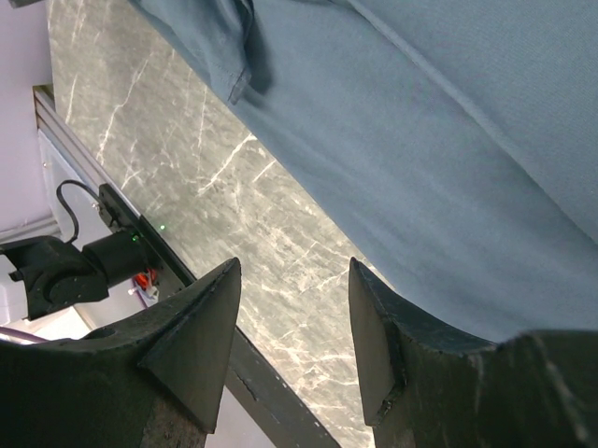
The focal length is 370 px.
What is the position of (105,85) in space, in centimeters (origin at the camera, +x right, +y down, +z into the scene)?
(-22.8, -15.5, 41.2)

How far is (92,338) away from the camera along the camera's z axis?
0.234ft

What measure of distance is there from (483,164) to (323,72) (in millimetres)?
112

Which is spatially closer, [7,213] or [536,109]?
[536,109]

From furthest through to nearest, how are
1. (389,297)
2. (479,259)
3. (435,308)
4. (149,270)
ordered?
(149,270), (435,308), (479,259), (389,297)

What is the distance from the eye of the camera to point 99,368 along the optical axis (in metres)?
0.050

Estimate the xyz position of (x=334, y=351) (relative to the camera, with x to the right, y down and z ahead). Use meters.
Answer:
(0.025, 0.116, 0.330)

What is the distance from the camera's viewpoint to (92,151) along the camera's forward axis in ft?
1.647

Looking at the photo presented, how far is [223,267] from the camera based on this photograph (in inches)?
5.28

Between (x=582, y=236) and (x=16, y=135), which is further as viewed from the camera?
(x=16, y=135)

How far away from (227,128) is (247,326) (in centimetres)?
22.1

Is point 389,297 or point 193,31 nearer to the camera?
point 389,297

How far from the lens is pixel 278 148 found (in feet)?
0.903

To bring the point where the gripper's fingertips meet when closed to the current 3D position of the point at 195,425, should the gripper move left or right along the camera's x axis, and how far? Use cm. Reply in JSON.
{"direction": "left", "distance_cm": 2.3}

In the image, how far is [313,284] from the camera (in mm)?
314

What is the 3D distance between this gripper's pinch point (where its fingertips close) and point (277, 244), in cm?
17.5

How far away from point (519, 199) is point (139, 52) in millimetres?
347

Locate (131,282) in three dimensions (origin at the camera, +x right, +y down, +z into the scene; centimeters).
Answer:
(-27.1, 9.3, 56.6)

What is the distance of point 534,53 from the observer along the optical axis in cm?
16.2

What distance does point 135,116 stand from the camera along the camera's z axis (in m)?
0.395

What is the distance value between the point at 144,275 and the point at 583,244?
497 millimetres

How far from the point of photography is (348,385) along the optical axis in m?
0.336

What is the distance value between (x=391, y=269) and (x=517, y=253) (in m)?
0.081

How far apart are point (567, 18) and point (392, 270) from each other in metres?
0.165

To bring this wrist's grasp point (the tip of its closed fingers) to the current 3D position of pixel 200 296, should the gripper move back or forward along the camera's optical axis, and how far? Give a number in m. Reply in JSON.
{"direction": "back", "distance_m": 0.048}

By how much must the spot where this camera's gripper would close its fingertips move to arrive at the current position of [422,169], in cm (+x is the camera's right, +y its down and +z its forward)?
(7.4, -4.9, 6.6)

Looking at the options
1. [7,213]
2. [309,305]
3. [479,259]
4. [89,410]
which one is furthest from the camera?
[7,213]
